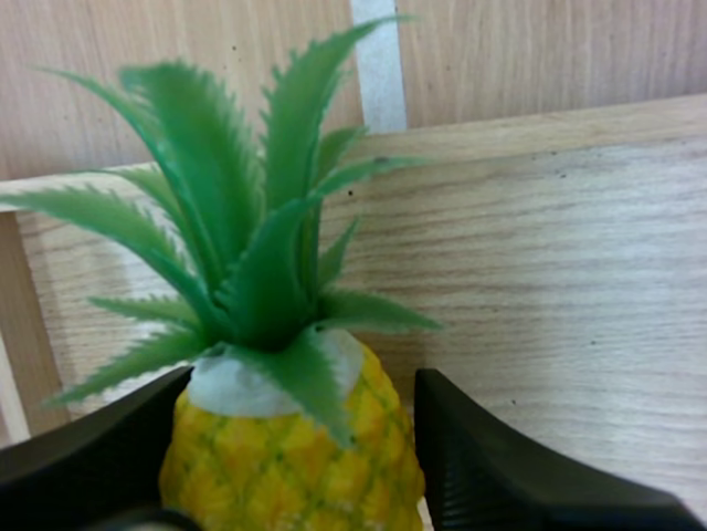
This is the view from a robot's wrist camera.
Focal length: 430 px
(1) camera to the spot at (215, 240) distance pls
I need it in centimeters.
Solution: Depth: 8.0 centimeters.
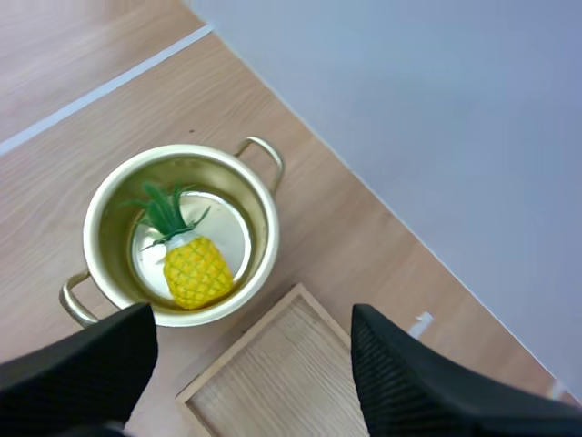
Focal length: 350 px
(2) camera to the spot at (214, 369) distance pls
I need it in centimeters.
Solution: Depth: 32.3 centimeters.
